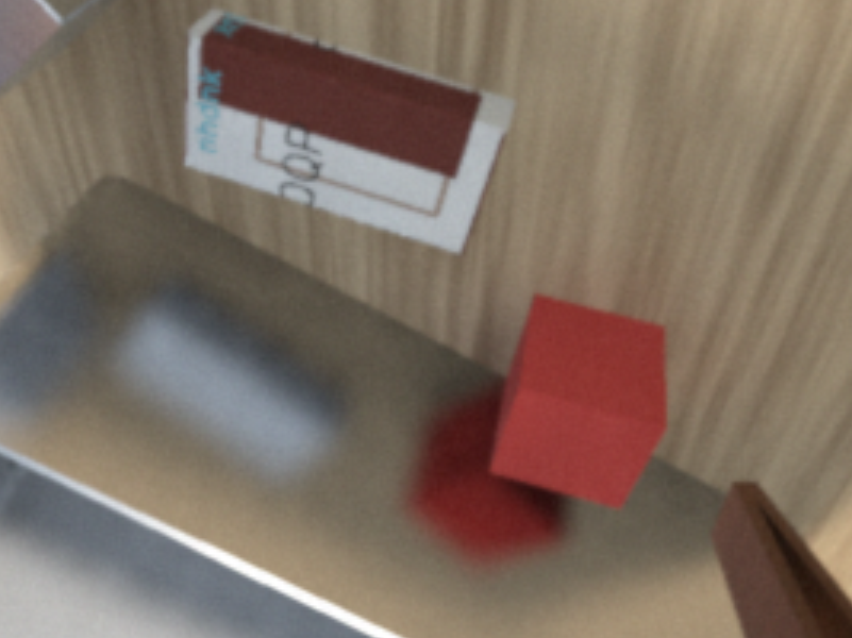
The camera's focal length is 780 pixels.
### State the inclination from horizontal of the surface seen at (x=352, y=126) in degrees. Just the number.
0

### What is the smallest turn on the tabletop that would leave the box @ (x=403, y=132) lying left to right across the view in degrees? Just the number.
14

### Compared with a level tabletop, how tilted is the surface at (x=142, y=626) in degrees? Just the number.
90

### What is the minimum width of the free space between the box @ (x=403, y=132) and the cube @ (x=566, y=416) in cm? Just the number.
2.7

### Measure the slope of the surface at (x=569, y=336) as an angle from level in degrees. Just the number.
90

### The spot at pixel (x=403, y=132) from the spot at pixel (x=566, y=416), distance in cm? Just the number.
7.4

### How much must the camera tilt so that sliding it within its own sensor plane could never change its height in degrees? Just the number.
44

